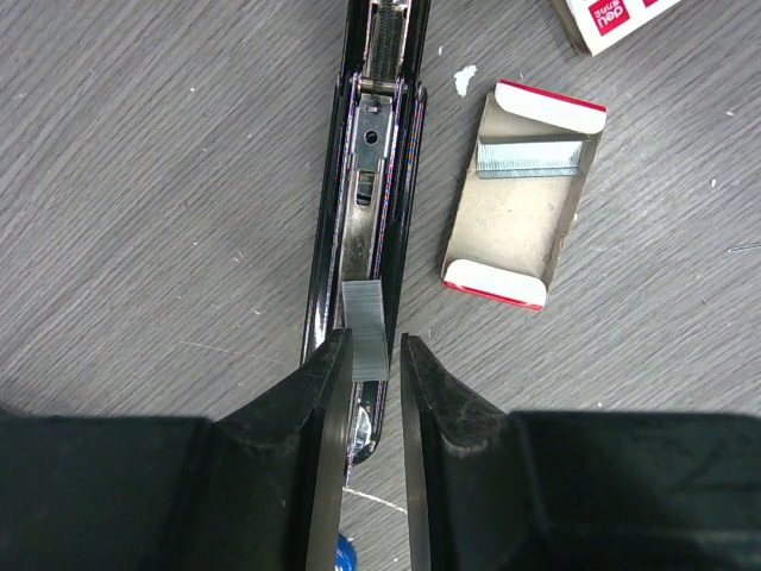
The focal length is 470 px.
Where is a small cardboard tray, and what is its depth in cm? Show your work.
Pixel: (524, 183)
Endpoints: (495, 298), (550, 93)
Size in pixels = √((550 − 495)² + (298 − 93)²) = 212 px
Real size ≈ 7.1 cm
Distance = focal length × real size ÷ size in pixels = 470 × 7.1 ÷ 212 = 15.7 cm
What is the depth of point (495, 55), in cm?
15.9
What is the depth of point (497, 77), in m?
0.161
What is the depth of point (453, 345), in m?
0.185
